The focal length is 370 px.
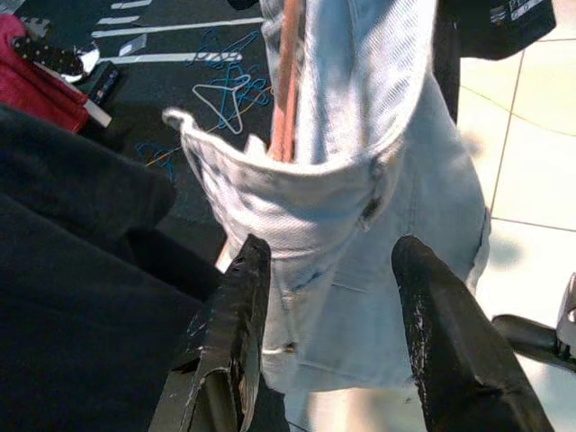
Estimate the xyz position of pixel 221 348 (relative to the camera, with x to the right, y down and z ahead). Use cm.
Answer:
(-1.2, 2.4, 6.4)

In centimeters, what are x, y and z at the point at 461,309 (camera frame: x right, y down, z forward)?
(3.3, 1.8, 7.1)

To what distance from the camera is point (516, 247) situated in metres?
0.794

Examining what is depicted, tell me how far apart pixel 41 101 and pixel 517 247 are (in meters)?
1.301

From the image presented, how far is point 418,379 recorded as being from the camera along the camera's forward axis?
0.262 ft

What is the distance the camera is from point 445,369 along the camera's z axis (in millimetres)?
67

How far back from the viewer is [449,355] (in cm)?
6.6

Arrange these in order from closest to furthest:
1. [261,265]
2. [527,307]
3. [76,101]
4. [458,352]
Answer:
[458,352]
[261,265]
[527,307]
[76,101]

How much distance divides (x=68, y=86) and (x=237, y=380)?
4.234ft

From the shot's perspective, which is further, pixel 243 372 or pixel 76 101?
pixel 76 101

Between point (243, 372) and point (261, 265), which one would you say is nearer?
point (243, 372)

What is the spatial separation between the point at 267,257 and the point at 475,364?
0.175 ft

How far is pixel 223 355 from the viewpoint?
63 millimetres

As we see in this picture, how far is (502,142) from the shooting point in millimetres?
926

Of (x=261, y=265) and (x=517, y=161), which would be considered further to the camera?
(x=517, y=161)

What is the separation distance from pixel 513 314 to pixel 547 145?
0.438 metres

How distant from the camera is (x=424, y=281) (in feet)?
0.264

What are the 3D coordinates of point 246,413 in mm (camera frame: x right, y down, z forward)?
(-9, 38, 70)

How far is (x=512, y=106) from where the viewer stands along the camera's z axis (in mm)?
964

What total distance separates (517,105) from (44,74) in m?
1.311

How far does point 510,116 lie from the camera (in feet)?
3.122

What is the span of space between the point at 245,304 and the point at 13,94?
4.119ft

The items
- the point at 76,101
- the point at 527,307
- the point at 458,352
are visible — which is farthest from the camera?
the point at 76,101
